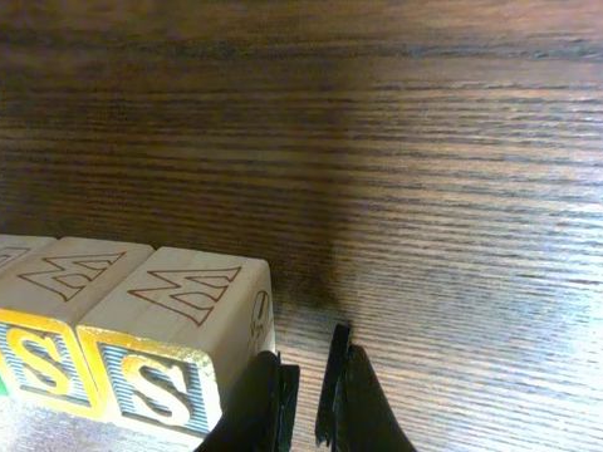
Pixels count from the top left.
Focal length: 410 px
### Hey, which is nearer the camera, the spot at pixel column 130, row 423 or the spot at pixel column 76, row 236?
the spot at pixel column 130, row 423

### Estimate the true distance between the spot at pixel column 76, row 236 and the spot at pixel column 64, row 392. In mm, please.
41 mm

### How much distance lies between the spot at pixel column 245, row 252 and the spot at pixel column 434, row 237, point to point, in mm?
42 mm

